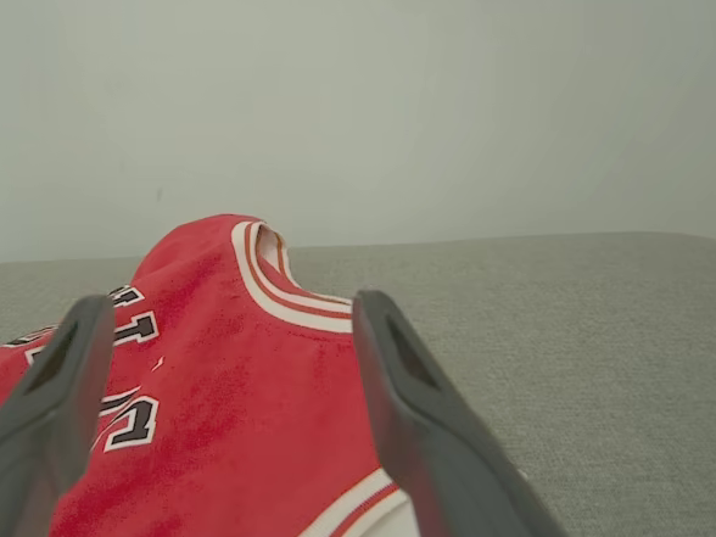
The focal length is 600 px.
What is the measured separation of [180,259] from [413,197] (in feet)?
1.118

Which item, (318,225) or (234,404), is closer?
(234,404)

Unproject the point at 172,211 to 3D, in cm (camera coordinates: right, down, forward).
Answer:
(-19.5, -6.2, 61.9)

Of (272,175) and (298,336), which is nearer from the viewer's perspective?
(298,336)

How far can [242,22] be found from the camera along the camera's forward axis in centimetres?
55.5

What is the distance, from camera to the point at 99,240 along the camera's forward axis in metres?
0.627

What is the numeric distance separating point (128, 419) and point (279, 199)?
1.354 ft

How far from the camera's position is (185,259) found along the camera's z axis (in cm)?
33.5

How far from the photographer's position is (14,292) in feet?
1.307

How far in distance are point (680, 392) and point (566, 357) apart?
0.168ft

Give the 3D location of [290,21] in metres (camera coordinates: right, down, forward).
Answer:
(-0.062, -0.227, 0.558)

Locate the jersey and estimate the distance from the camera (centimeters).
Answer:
(229, 445), 24.3 centimeters

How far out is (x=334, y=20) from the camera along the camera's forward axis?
561 mm

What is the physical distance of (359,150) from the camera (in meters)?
0.610

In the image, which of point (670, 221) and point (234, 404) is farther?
point (670, 221)

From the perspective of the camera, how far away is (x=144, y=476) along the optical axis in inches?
8.72

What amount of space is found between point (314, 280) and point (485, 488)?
33.6cm

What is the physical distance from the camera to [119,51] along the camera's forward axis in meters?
0.555
